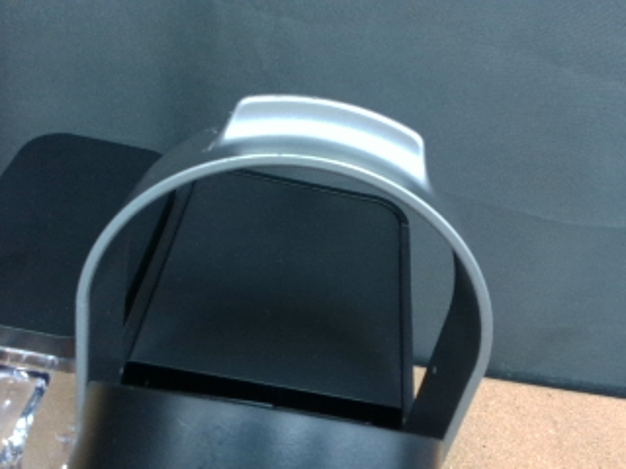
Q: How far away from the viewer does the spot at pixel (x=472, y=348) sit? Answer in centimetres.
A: 18.2 cm
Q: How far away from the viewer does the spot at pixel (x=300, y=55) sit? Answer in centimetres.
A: 41.9 cm
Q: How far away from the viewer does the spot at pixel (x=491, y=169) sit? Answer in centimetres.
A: 49.4 cm
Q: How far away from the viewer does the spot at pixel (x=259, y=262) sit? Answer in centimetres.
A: 27.6 cm
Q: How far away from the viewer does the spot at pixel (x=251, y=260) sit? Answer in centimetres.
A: 27.6 cm
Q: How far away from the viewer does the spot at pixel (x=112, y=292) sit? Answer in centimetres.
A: 18.9 cm
